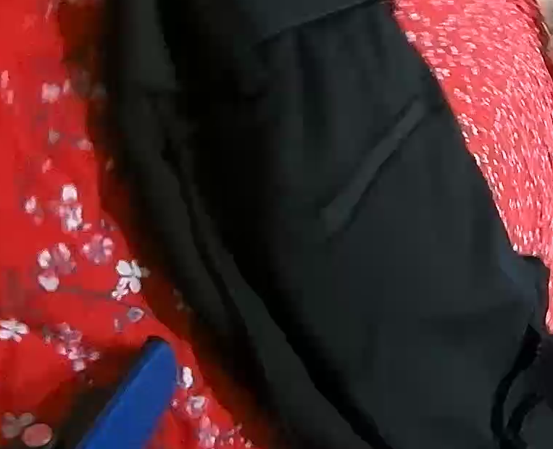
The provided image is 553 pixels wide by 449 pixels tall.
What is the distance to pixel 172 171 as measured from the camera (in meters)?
0.130

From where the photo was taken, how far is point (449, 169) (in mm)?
232

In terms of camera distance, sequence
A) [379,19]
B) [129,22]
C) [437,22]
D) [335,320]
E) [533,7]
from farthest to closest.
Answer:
[533,7], [437,22], [379,19], [335,320], [129,22]

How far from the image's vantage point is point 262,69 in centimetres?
13.6

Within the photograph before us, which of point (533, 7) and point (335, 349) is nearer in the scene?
point (335, 349)

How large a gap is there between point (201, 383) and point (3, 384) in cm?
5.9

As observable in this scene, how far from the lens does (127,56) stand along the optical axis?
0.121 meters

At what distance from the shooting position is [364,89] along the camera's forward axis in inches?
7.10

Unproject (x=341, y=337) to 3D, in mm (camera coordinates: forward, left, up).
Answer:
(142, -21, -37)

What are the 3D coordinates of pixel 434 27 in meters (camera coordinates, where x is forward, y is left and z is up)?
(0.402, -0.155, 0.204)

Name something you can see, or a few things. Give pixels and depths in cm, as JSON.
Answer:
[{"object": "pants", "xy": [354, 194], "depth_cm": 16.4}]

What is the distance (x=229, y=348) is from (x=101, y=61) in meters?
0.098

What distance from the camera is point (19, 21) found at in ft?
0.357

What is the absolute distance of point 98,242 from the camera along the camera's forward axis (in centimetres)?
11.8

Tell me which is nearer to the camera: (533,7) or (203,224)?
(203,224)

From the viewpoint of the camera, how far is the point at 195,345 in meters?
0.130

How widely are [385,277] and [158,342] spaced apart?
9.6 cm

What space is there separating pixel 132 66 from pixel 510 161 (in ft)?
1.490
